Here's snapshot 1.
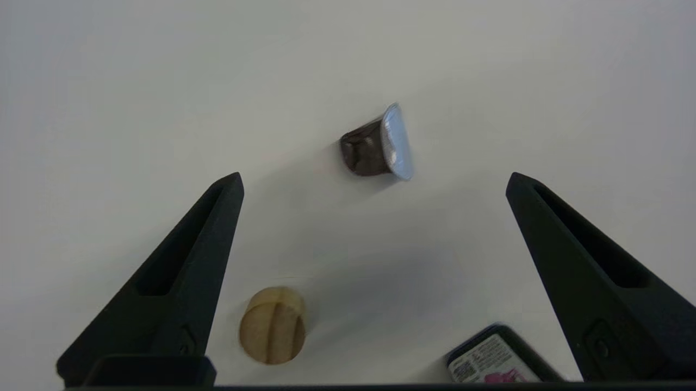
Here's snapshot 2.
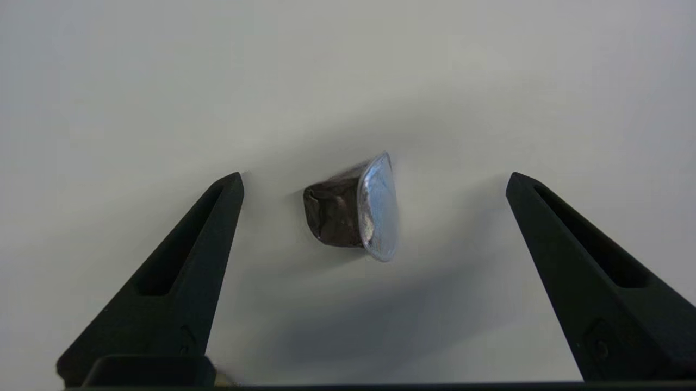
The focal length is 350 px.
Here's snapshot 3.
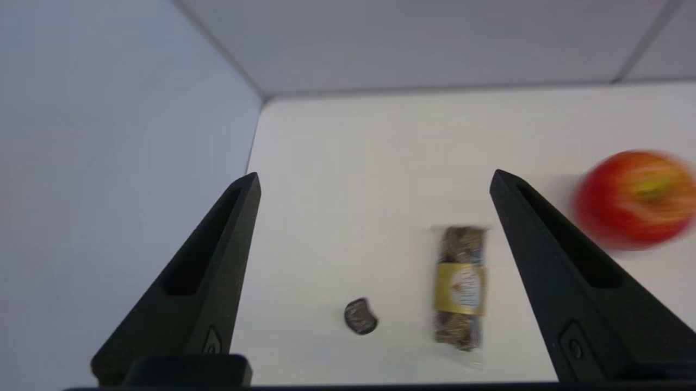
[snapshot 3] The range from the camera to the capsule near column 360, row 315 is 14.0 in.
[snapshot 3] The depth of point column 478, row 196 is 14.2 in.
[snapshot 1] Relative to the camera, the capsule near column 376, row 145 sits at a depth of 6.2 in.
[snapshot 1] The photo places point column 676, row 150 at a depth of 7.3 in.
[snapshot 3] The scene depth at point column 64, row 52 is 9.6 in.
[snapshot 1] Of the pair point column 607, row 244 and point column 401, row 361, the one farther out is point column 401, row 361.
